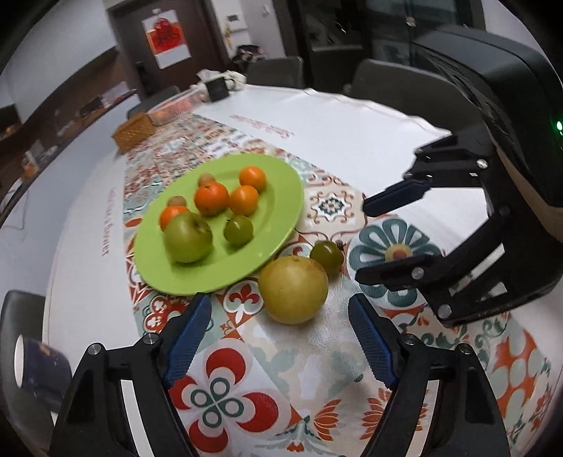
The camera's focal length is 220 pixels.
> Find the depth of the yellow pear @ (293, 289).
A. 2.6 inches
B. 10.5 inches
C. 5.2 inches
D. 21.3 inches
C
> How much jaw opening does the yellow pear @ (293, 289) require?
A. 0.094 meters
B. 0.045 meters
B
